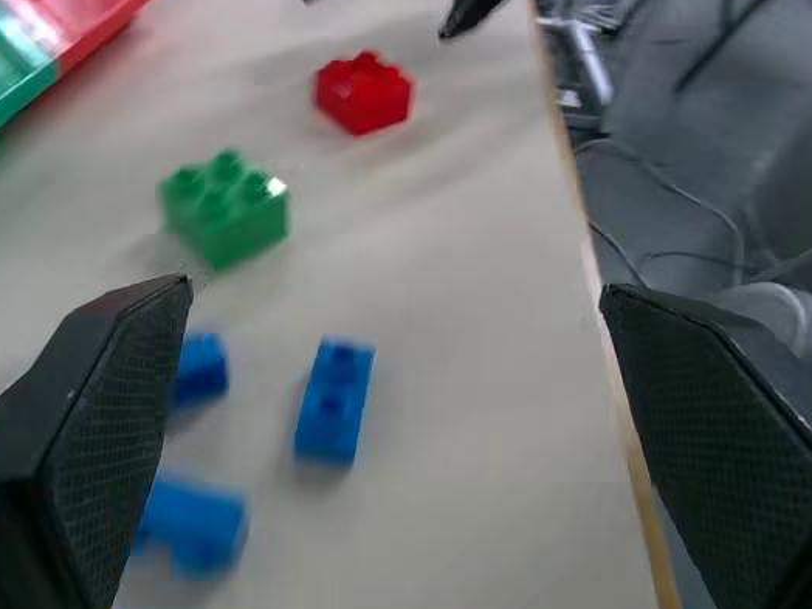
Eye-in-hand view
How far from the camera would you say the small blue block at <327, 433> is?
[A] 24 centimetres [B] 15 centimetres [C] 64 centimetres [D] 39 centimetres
[B]

